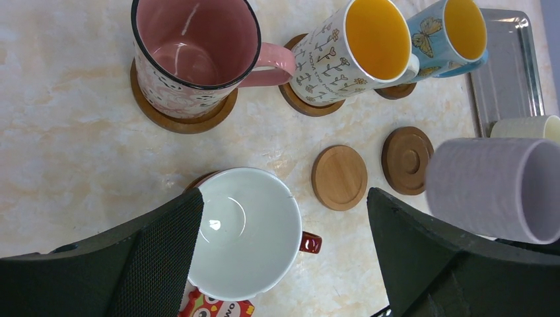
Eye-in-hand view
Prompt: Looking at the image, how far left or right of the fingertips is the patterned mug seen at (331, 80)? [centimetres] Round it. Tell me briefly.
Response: Best guess: 5 cm to the right.

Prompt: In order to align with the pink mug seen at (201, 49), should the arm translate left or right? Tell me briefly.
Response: Left for the pink mug seen at (201, 49).

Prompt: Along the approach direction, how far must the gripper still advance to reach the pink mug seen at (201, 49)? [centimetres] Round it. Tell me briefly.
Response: Something like 20 cm.

